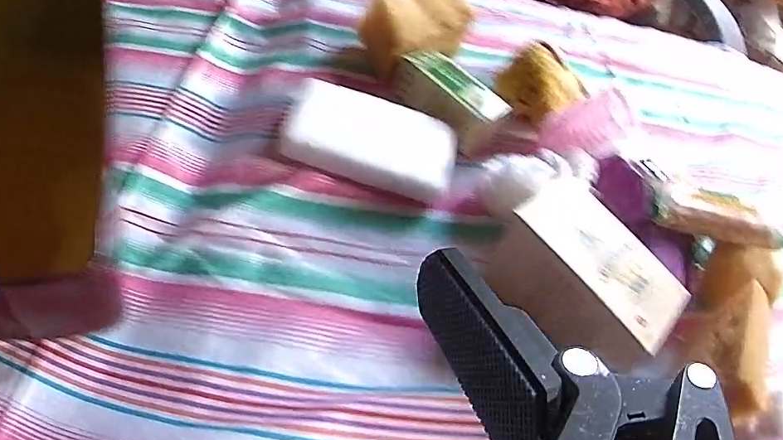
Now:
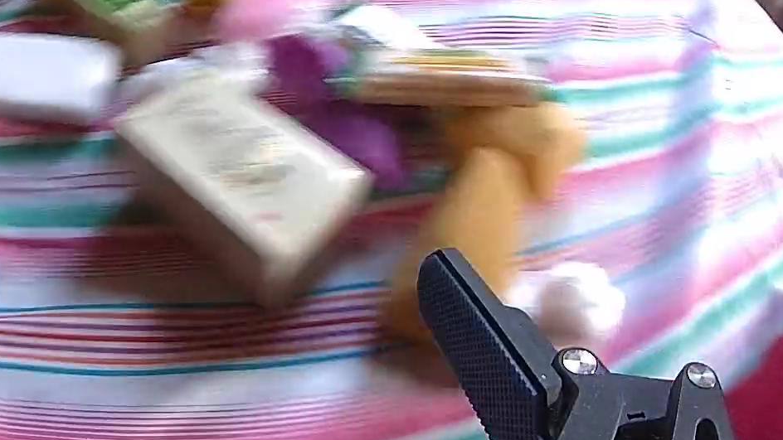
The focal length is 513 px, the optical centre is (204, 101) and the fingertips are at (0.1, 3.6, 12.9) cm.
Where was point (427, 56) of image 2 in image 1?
[708, 195]
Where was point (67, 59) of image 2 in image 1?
[417, 131]
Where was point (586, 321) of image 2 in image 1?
out of view
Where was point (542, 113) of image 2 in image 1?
[773, 256]
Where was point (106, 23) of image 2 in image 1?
[444, 101]
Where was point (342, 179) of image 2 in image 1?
[677, 294]
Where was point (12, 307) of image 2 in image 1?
[369, 386]
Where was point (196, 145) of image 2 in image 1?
[587, 249]
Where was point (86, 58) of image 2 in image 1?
[434, 134]
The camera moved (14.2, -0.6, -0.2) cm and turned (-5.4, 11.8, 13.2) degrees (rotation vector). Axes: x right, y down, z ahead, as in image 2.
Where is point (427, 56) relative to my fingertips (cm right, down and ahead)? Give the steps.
Match in image 1: (708, 195)
Lens distortion: too large to triangulate
Estimated depth ≈ 24.5 cm
Right of the camera ≈ 11.5 cm
Down from the camera ≈ -2.3 cm
Offset = (right, down, depth) - fingertips = (11.5, -2.3, 24.5) - (0.1, 3.6, 12.9) = (11.4, -5.9, 11.6) cm
Would the fingertips close on that exact spot? no
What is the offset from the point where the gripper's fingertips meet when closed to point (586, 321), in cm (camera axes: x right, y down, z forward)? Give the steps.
Match in image 1: out of view, so can't triangulate
Estimated depth ≈ 14.5 cm
Right of the camera ≈ 15.0 cm
Down from the camera ≈ 8.7 cm
Offset = (right, down, depth) - fingertips = (15.0, 8.7, 14.5) - (0.1, 3.6, 12.9) = (14.9, 5.1, 1.6) cm
Would the fingertips close on that exact spot? no
